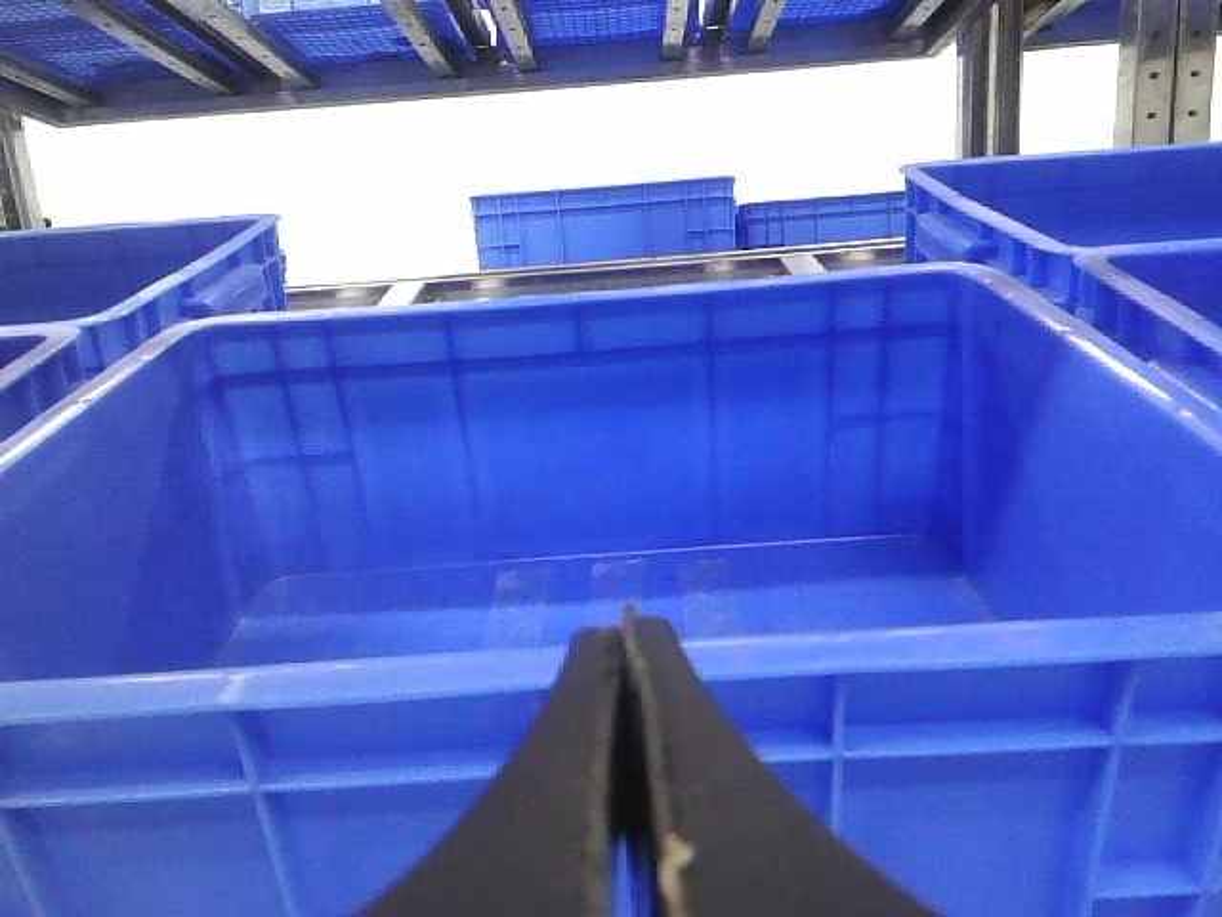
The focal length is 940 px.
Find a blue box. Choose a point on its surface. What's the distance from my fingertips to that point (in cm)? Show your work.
Where the fingertips would meet: pixel (629, 695), depth ≈ 11.7 cm
Blue box: pixel (663, 218), depth ≈ 156.3 cm
Ahead = object depth - fingertip depth = 156.3 - 11.7 = 144.6 cm
Right of the fingertips ≈ 9.4 cm
Down from the fingertips ≈ -39.4 cm
Total distance = sqrt(ahead^2 + right^2 + down^2) = sqrt(144.6^2 + 9.4^2 + (-39.4)^2) = 150.2 cm
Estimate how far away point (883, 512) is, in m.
0.55
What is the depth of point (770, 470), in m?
0.54
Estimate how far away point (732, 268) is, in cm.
119.0
